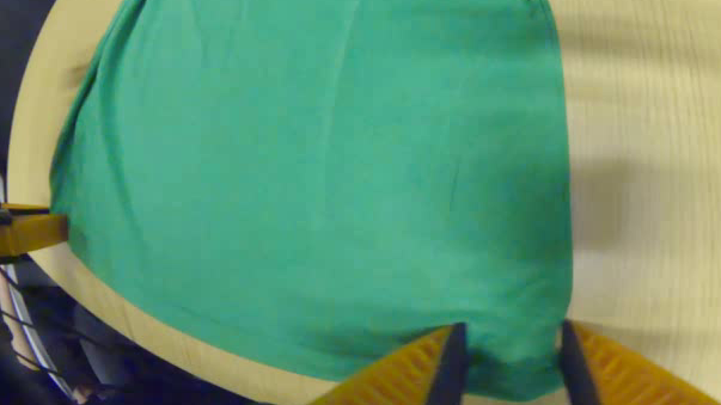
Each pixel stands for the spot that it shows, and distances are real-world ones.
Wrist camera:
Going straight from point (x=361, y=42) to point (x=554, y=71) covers 8.1 centimetres.
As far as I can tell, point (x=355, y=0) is 15.5 centimetres from the camera.
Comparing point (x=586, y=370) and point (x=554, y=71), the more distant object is point (x=554, y=71).
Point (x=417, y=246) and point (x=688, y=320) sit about 11.1 centimetres from each other.
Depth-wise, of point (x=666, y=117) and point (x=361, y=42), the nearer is point (x=666, y=117).
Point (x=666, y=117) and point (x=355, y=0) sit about 14.6 centimetres from each other.
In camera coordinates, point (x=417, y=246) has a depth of 13.9 centimetres.
